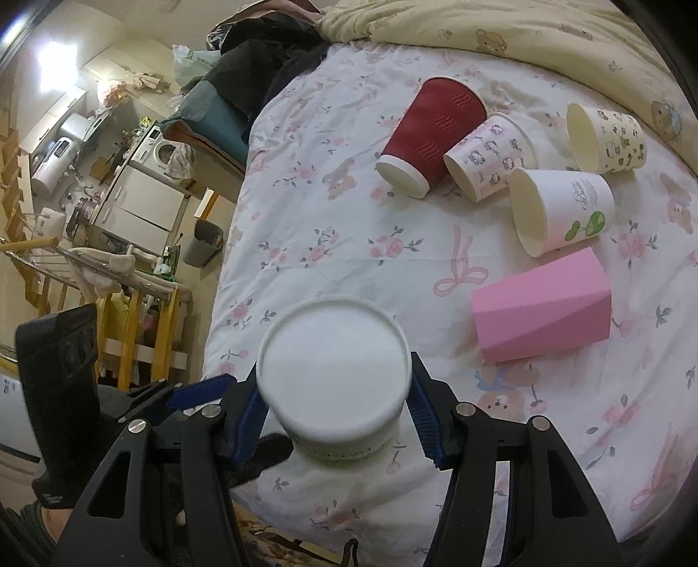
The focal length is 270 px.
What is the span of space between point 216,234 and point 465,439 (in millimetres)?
1634

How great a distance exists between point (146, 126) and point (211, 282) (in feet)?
7.627

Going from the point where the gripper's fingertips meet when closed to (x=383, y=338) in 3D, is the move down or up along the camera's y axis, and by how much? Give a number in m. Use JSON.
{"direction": "up", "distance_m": 0.020}

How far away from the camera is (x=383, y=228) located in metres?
0.273

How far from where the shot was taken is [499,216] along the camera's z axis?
0.670ft

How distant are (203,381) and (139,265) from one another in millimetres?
2376

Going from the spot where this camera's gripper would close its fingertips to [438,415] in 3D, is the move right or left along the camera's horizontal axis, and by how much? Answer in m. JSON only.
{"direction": "right", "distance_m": 0.030}

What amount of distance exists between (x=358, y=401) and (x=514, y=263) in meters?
0.186

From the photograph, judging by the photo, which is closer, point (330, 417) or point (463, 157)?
point (330, 417)

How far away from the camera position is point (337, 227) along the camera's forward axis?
30.8 cm

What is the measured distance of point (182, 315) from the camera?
150.6cm

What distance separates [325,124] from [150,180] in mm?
2535

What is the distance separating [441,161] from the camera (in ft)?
0.718

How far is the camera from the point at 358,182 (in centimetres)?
31.5

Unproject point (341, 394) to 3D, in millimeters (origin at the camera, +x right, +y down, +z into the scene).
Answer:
(1, 33, 80)

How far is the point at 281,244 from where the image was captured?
13.83 inches

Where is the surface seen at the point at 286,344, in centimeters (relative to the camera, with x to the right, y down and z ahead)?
(-1.8, 1.9, 9.0)

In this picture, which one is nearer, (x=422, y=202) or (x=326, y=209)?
(x=422, y=202)

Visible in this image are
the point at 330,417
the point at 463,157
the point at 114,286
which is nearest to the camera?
the point at 330,417

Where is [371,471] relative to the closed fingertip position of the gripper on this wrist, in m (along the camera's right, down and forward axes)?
(0.027, 0.115, 0.057)

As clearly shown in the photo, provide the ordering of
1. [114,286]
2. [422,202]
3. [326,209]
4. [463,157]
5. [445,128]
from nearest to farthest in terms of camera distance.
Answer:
[463,157] < [445,128] < [422,202] < [326,209] < [114,286]

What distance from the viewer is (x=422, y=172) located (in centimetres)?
22.0

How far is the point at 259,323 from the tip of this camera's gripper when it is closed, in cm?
21.0

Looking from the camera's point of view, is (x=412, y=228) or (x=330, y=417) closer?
(x=330, y=417)

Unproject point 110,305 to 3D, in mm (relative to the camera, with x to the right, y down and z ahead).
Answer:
(-1475, 96, 1273)

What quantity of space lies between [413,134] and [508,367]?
22.1 centimetres

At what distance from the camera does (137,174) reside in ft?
6.103
